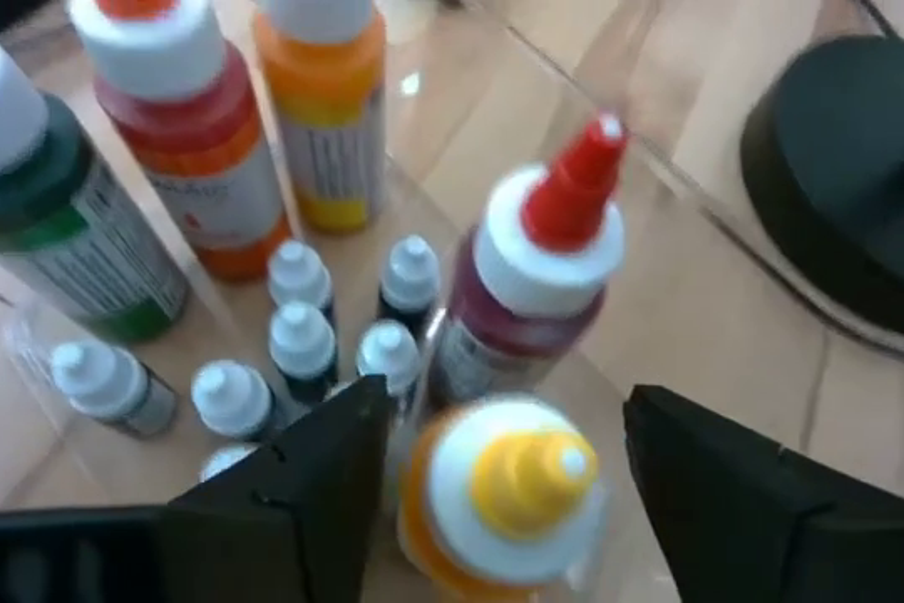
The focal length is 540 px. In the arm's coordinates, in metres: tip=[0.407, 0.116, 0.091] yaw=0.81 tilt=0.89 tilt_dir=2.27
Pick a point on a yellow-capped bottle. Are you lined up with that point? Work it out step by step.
Yellow-capped bottle: pixel (499, 491)
Going straight down, the gripper lands at: (463, 485)
Gap right in the picture ≈ -0.008 m (measured parallel to the ground, though from here the point appears right of the landing spot)
Gap up in the picture ≈ -0.022 m
Picture right, in the arm's axes = (cos(yaw), sin(yaw)) = (cos(0.81), sin(0.81)) = (0.689, 0.724)
Picture up, in the arm's axes = (-sin(yaw), cos(yaw)) = (-0.724, 0.689)
Move = gap right × picture right + gap up × picture up = -0.008 × (0.689, 0.724) + (-0.022) × (-0.724, 0.689) = (0.010, -0.021) m
New position = tip + move = (0.407, 0.116) + (0.010, -0.021) = (0.417, 0.095) m
Length of the move = √(0.010² + (-0.021)²) = 0.023 m
Lined up (within 0.02 m)? 0.023 ≥ 0.02, so no
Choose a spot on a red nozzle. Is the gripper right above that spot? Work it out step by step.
Red nozzle: pixel (566, 205)
Going straight down, the gripper lands at: (463, 485)
Gap right in the picture ≈ 0.003 m
Gap up in the picture ≈ 0.021 m
Picture right, in the arm's axes = (cos(yaw), sin(yaw)) = (cos(0.81), sin(0.81)) = (0.689, 0.724)
Picture up, in the arm's axes = (-sin(yaw), cos(yaw)) = (-0.724, 0.689)
Move = gap right × picture right + gap up × picture up = 0.003 × (0.689, 0.724) + 0.021 × (-0.724, 0.689) = (-0.013, 0.017) m
New position = tip + move = (0.407, 0.116) + (-0.013, 0.017) = (0.394, 0.133) m
Length of the move = √((-0.013)² + 0.017²) = 0.021 m
Lined up (within 0.02 m)? 0.021 ≥ 0.02, so no
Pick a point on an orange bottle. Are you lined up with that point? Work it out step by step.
Orange bottle: pixel (325, 109)
Going straight down, the gripper lands at: (463, 485)
Gap right in the picture ≈ -0.048 m
Gap up in the picture ≈ 0.083 m
Picture right, in the arm's axes = (cos(yaw), sin(yaw)) = (cos(0.81), sin(0.81)) = (0.689, 0.724)
Picture up, in the arm's axes = (-sin(yaw), cos(yaw)) = (-0.724, 0.689)
Move = gap right × picture right + gap up × picture up = -0.048 × (0.689, 0.724) + 0.083 × (-0.724, 0.689) = (-0.093, 0.022) m
New position = tip + move = (0.407, 0.116) + (-0.093, 0.022) = (0.314, 0.138) m
Length of the move = √((-0.093)² + 0.022²) = 0.096 m
Lined up (within 0.02 m)? 0.096 ≥ 0.02, so no
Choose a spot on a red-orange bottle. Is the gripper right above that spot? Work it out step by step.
Red-orange bottle: pixel (190, 143)
Going straight down, the gripper lands at: (463, 485)
Gap right in the picture ≈ -0.076 m
Gap up in the picture ≈ 0.060 m
Picture right, in the arm's axes = (cos(yaw), sin(yaw)) = (cos(0.81), sin(0.81)) = (0.689, 0.724)
Picture up, in the arm's axes = (-sin(yaw), cos(yaw)) = (-0.724, 0.689)
Move = gap right × picture right + gap up × picture up = -0.076 × (0.689, 0.724) + 0.060 × (-0.724, 0.689) = (-0.096, -0.014) m
New position = tip + move = (0.407, 0.116) + (-0.096, -0.014) = (0.311, 0.102) m
Length of the move = √((-0.096)² + (-0.014)²) = 0.097 m
Lined up (within 0.02 m)? 0.097 ≥ 0.02, so no
